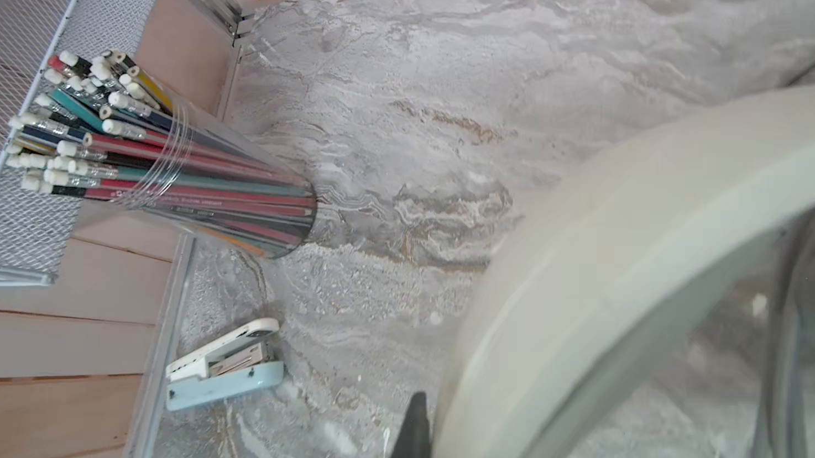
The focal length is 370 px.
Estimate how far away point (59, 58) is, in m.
0.22
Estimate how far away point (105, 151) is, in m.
0.21
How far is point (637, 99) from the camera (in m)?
0.30
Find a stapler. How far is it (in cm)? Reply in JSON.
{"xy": [231, 366], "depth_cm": 31.1}
